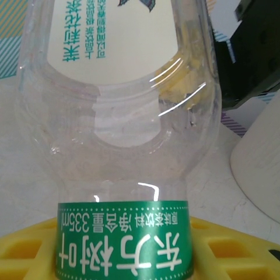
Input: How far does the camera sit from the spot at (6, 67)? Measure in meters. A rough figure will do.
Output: Approximately 0.49 meters.
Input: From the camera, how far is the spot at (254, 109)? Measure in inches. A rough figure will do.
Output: Approximately 24 inches.
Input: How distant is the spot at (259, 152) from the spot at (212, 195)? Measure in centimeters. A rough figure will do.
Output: Approximately 11 centimeters.
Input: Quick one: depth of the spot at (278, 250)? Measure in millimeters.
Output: Approximately 66 millimeters.
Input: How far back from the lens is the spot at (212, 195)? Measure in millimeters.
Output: Approximately 433 millimeters.
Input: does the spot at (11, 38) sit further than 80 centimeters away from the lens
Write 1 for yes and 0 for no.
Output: 0
